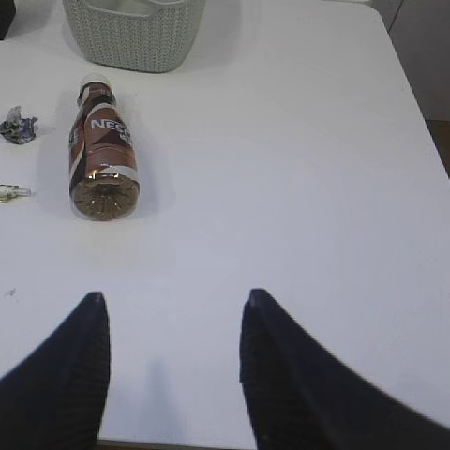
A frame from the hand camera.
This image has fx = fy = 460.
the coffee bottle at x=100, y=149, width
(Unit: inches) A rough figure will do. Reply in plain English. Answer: A grasp on the coffee bottle at x=100, y=149 requires a jaw opening of about 2in.
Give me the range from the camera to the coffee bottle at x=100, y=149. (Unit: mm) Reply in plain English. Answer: Looking through the camera, the coffee bottle at x=100, y=149 is about 377mm away.
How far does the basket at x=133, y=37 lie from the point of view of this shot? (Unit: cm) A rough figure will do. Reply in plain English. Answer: The basket at x=133, y=37 sits 50cm from the camera.
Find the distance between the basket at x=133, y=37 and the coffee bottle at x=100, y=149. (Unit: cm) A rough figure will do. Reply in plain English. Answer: The distance from the basket at x=133, y=37 to the coffee bottle at x=100, y=149 is 18cm.
